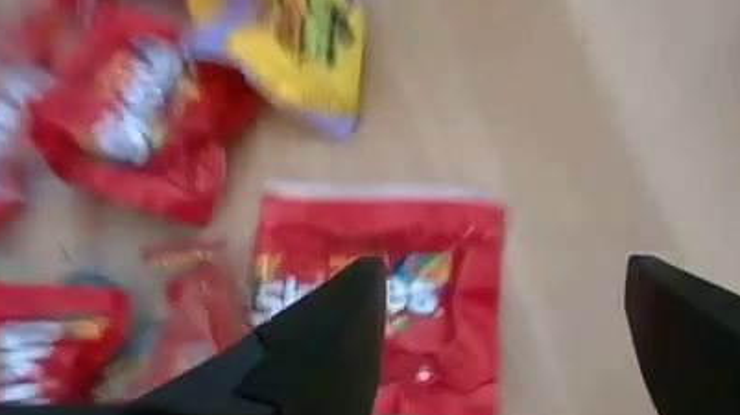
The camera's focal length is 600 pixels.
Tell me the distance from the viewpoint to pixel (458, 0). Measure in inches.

About 9.6 inches.

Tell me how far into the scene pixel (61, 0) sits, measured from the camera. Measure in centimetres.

About 25.2 centimetres.

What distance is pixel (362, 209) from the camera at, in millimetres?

About 204 millimetres.

